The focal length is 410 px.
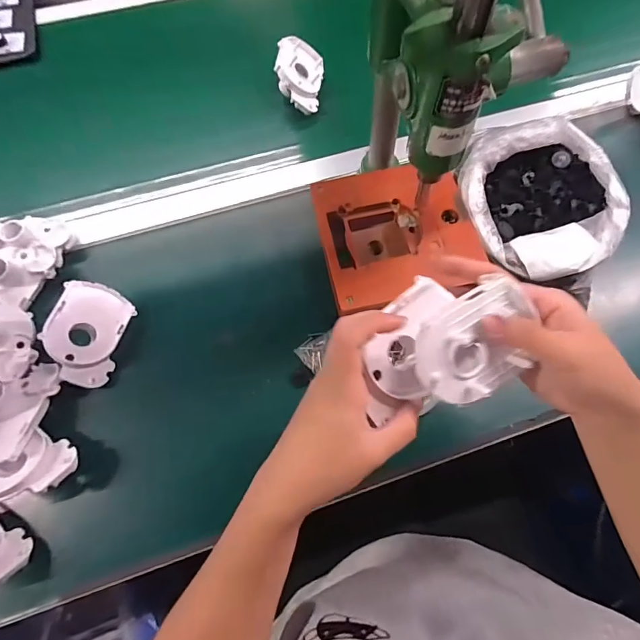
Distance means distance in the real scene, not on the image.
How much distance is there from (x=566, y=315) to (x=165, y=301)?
1.284 feet

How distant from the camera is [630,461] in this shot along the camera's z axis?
0.275 metres

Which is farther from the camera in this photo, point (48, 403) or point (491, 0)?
point (48, 403)

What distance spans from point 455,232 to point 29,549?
0.480 metres

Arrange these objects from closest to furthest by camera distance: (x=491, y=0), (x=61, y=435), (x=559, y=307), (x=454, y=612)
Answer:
(x=491, y=0) → (x=559, y=307) → (x=454, y=612) → (x=61, y=435)

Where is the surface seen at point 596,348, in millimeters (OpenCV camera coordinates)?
(172, 17, 248)

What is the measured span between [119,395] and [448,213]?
0.382 m

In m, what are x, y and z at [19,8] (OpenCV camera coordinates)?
(-0.462, -0.482, 0.644)

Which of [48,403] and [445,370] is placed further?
[48,403]

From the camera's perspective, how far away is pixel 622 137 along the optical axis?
533 mm

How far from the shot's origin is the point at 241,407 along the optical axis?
19.18 inches

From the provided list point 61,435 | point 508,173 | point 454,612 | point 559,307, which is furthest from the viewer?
point 508,173

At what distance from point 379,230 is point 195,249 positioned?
0.222 meters

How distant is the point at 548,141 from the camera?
17.22 inches

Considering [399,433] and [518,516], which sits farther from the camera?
[518,516]

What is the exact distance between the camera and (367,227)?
0.434 m

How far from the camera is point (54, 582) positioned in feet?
1.276

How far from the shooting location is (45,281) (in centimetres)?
47.1

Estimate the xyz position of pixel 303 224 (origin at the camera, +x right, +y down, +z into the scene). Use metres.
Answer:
(-0.019, -0.118, 0.502)

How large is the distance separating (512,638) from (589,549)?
0.260 metres

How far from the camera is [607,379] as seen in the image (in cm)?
24.9

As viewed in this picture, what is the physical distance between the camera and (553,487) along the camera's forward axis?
47.8 cm

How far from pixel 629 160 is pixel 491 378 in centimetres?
46.5
